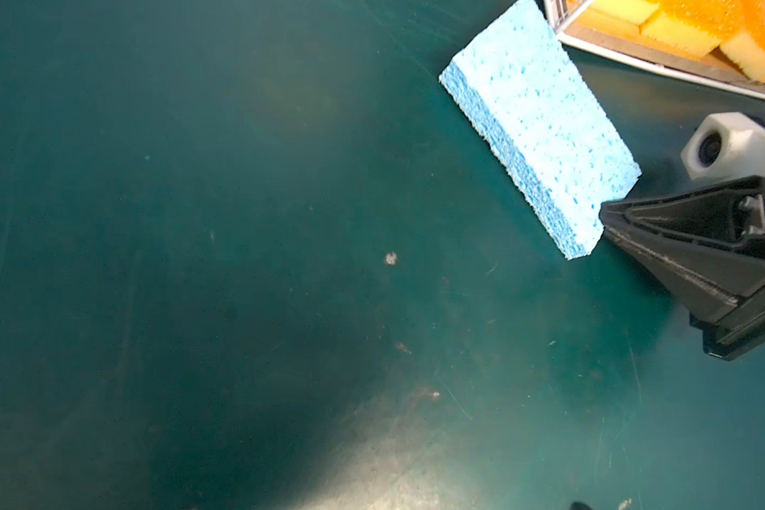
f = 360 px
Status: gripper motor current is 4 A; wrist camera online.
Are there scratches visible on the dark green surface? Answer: Yes, there are.
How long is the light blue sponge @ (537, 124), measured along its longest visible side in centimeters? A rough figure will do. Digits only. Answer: 11
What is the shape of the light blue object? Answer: It is a flat rectangular block.
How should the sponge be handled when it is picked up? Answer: It should be gripped gently, as it is soft and may compress or tear.
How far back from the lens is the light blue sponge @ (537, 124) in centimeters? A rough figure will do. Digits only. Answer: 19
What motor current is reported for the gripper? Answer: 4 A
